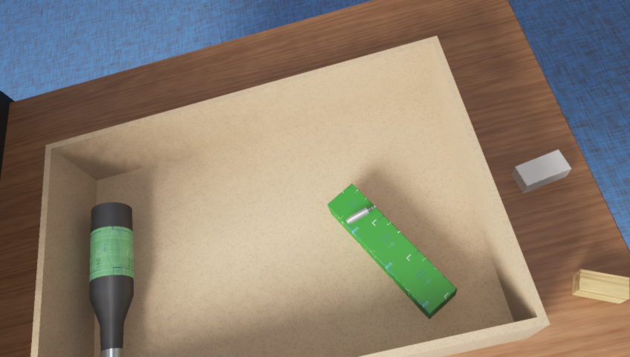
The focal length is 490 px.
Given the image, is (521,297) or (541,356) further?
(541,356)

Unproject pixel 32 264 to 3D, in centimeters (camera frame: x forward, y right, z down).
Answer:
(80.1, -46.2, 14.0)

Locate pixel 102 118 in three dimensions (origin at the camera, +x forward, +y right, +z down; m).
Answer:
(0.901, -0.391, -0.110)

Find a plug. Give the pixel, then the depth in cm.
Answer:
[359, 215], 66.8 cm

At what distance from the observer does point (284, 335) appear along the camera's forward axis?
672 millimetres

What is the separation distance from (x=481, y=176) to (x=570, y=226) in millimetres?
167

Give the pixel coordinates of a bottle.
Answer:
(111, 272)

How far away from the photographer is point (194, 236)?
761mm

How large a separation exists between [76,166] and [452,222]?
1.945 feet

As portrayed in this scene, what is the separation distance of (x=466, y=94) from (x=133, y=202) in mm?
568

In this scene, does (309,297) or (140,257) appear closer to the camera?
(309,297)

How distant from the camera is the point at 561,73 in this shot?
1558 mm

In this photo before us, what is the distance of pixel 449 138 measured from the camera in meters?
0.733

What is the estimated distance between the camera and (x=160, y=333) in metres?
0.708

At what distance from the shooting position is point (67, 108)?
3.041 ft

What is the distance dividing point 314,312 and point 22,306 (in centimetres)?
47.0

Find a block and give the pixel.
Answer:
(541, 171)

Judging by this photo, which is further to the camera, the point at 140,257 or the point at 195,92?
the point at 195,92

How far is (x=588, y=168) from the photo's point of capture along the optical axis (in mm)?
689

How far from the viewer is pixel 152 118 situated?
723 millimetres

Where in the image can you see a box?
(393, 252)
